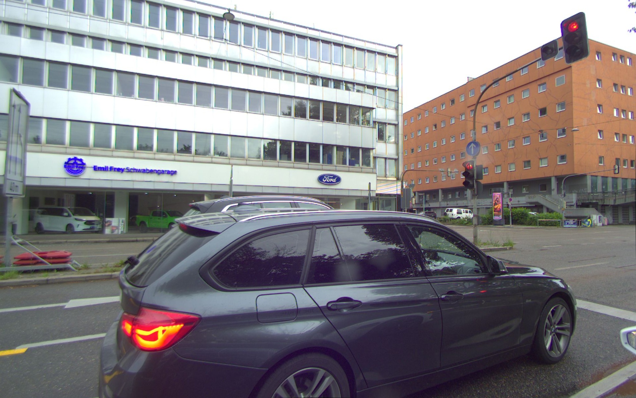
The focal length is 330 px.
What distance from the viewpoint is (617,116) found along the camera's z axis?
177 feet

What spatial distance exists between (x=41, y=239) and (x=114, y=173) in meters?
5.83

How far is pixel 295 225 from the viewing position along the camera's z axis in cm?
214

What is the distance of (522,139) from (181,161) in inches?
2215

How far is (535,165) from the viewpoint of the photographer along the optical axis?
53.8m

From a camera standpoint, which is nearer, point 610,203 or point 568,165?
point 568,165

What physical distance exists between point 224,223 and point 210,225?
11 centimetres

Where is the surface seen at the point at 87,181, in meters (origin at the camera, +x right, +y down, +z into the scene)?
(-14.96, -1.20, 20.97)

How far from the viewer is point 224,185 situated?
24.1m

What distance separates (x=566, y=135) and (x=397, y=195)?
114ft

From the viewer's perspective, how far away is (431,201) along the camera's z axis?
250ft

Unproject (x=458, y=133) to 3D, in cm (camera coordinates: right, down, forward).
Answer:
(2958, -1386, 6970)

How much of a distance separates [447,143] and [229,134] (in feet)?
192

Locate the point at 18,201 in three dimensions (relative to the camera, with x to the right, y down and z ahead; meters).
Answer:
(-20.86, 0.02, 22.56)

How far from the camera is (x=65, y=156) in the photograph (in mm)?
20569

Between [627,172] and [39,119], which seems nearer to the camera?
[39,119]

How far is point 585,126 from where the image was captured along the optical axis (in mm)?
50675

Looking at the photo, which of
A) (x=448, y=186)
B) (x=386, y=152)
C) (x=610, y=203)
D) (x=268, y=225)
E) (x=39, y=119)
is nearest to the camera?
(x=268, y=225)

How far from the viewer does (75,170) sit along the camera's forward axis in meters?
20.6

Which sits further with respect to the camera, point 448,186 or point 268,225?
point 448,186

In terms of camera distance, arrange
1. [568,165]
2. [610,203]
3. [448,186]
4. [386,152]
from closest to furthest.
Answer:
[386,152], [568,165], [610,203], [448,186]

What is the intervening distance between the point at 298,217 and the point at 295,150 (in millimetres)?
29316

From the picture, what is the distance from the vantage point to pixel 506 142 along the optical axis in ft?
194
